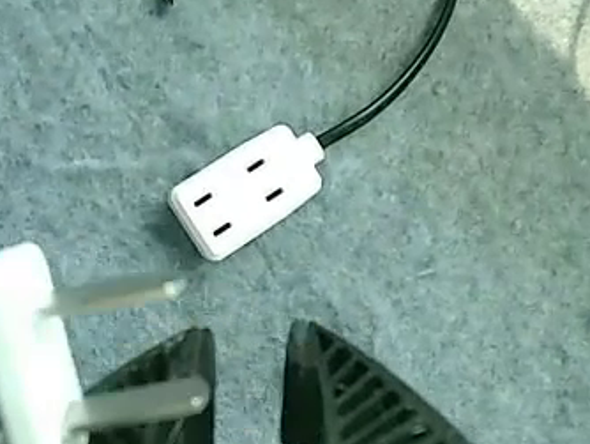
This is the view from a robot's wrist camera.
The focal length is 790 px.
(1) I want to know how far the outlet socket at x=246, y=193 is from the point at x=506, y=177. Tell me briefly.
Solution: approx 10.7 centimeters
(2) Checking: how far is the outlet socket at x=246, y=193 from my camera right now? Tell me briefly.
Solution: Somewhere near 27.8 centimeters.
(3) Tell me how far it is between the point at x=371, y=91 and the point at x=557, y=271. Tell me briefly.
Solution: Just about 10.1 centimeters.
